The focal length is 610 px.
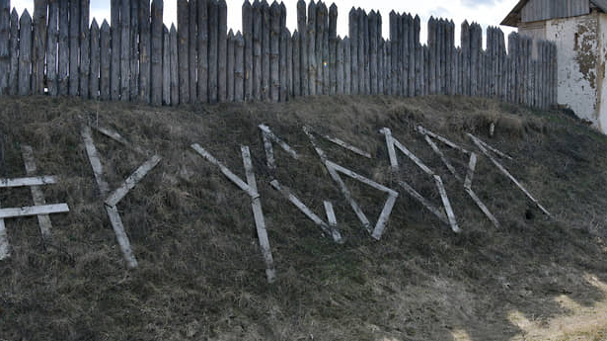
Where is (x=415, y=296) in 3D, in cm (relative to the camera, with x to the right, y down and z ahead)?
(121, 136, 665)

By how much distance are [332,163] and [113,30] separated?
3.65 m

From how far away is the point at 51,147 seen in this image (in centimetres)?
681

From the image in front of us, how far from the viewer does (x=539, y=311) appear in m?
6.71

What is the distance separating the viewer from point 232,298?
19.0 feet

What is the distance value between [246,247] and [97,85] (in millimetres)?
3554

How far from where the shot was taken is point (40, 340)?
15.6ft

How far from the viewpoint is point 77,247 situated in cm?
578

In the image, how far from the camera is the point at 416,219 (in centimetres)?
829

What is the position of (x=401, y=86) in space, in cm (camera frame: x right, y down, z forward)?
(199, -171, 1225)

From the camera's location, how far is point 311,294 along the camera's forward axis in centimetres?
616

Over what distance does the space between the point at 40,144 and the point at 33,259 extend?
1.77 metres

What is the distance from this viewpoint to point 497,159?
11221 millimetres

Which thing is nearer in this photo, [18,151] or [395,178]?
[18,151]

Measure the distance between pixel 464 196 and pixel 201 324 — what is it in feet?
17.7

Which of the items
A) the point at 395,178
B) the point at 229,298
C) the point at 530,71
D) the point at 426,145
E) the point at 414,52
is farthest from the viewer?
the point at 530,71

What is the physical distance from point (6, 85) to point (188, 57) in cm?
256

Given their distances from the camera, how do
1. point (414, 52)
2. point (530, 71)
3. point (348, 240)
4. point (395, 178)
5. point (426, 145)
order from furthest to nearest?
point (530, 71), point (414, 52), point (426, 145), point (395, 178), point (348, 240)

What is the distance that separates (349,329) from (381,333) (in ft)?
1.01

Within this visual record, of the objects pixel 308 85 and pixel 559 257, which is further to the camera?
pixel 308 85

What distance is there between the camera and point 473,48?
13973 millimetres

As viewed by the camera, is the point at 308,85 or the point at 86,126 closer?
the point at 86,126

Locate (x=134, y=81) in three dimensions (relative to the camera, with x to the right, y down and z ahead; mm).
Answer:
(-2452, -1293, 8768)
